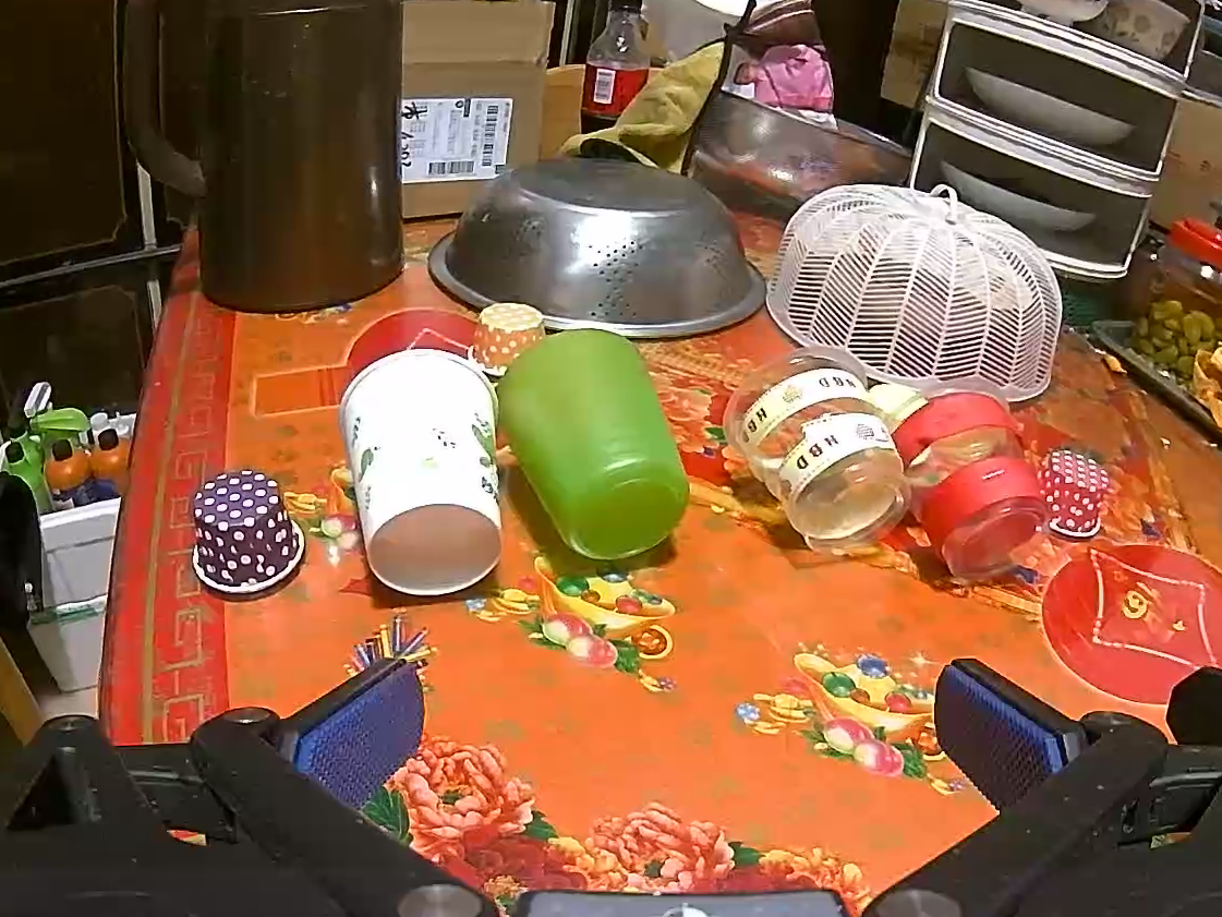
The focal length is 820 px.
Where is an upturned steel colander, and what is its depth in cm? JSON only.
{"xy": [602, 249], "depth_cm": 51.0}
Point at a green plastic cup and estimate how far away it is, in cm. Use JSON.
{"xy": [593, 442], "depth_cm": 31.4}
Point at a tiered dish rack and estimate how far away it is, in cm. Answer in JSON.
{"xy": [1081, 14], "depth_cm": 52.4}
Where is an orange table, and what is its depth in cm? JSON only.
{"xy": [678, 723], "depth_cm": 28.0}
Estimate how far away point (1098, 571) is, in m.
0.388
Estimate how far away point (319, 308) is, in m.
0.497
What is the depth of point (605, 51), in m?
0.680
